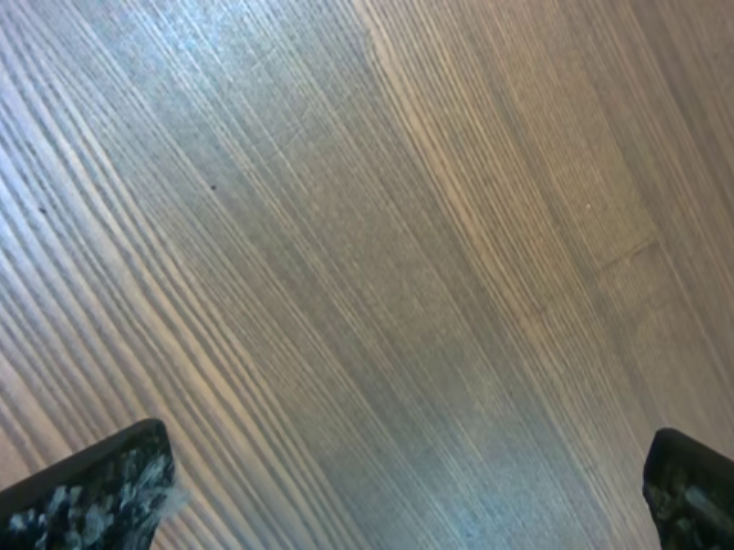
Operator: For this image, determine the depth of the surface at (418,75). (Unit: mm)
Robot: 235mm
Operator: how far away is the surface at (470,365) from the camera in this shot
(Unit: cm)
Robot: 26.0cm
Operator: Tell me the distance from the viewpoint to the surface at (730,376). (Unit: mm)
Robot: 283mm
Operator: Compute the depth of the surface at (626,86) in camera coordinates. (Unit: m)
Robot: 0.249m
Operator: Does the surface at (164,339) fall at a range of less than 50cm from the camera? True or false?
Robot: true
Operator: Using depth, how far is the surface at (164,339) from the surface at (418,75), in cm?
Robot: 17.2cm
